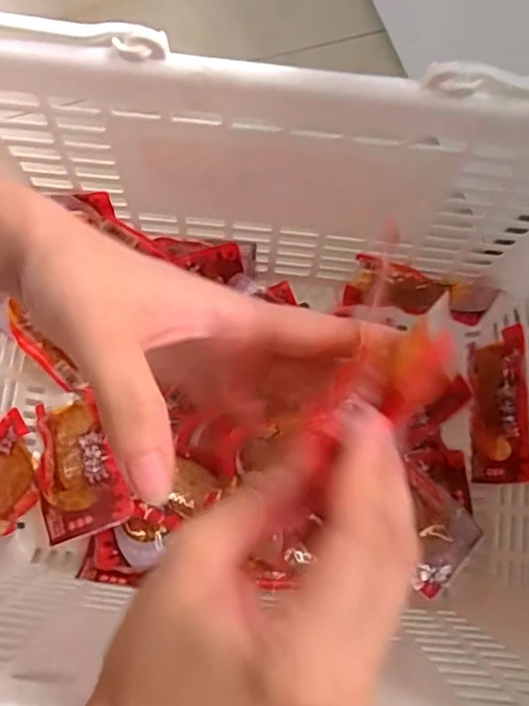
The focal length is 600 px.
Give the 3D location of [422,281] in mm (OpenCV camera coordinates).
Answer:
(119, -54, 451)

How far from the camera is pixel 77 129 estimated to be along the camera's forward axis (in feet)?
1.128

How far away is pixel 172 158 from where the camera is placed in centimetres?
36.1

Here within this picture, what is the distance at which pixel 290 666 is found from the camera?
16.3 cm

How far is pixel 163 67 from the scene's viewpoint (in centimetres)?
29.7

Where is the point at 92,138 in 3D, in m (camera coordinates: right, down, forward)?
(-0.102, -0.127, 0.349)

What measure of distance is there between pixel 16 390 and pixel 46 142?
0.613 feet

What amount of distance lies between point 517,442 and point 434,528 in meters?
0.086

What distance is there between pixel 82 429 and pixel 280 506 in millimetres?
276

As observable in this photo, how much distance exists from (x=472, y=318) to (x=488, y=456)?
11.1cm

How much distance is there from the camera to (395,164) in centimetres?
34.8

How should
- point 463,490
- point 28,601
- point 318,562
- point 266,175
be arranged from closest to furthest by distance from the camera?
point 318,562 < point 266,175 < point 28,601 < point 463,490

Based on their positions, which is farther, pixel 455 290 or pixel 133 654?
pixel 455 290

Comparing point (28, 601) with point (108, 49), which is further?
point (28, 601)

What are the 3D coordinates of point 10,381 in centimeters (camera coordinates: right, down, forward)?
(-18.7, 2.1, 43.9)

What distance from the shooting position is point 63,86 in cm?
31.4

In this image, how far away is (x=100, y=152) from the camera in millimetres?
361

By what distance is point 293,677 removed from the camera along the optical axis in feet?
0.534

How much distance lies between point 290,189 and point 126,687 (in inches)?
11.39

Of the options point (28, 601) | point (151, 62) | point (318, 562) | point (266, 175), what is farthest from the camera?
point (28, 601)

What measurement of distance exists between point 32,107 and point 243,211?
14.4 cm

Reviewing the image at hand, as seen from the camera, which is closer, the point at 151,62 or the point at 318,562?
the point at 318,562

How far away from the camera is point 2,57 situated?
0.302 metres
